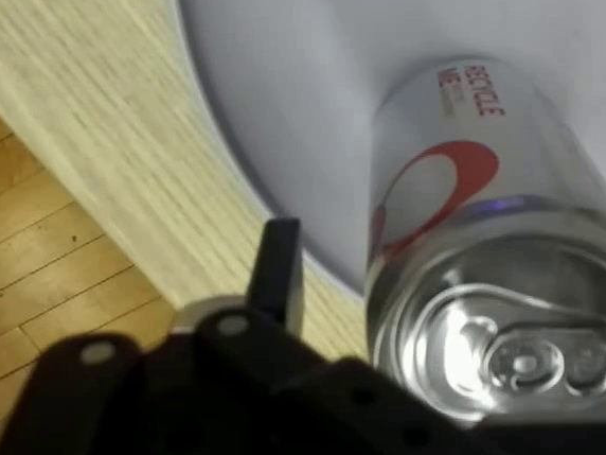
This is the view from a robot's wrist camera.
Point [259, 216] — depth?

Point [259, 216] lies at roughly 24.5 centimeters from the camera.

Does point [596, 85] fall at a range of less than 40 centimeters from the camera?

yep

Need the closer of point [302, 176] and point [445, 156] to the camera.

Between point [302, 176] and point [445, 156], the lens is nearest to point [445, 156].

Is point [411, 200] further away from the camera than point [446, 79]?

nope

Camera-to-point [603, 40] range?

The distance between the lens and point [603, 40] is 21.4 centimeters.

